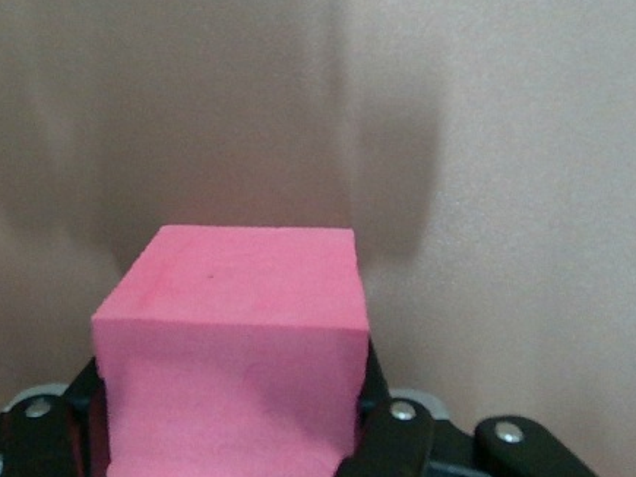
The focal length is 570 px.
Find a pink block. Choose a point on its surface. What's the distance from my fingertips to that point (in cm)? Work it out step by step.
Where the fingertips would meet: pixel (241, 375), depth ≈ 16.4 cm
Pink block: pixel (231, 337), depth ≈ 11.9 cm
Forward = object depth - fingertip depth = 11.9 - 16.4 = -4.5 cm
Right of the fingertips ≈ 0.1 cm
Down from the fingertips ≈ -2.5 cm
Total distance = √(forward² + right² + down²) = √((-4.5)² + 0.1² + (-2.5)²) = 5.1 cm
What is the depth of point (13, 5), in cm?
16.6
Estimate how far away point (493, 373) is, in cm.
18.1
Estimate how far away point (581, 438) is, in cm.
18.3
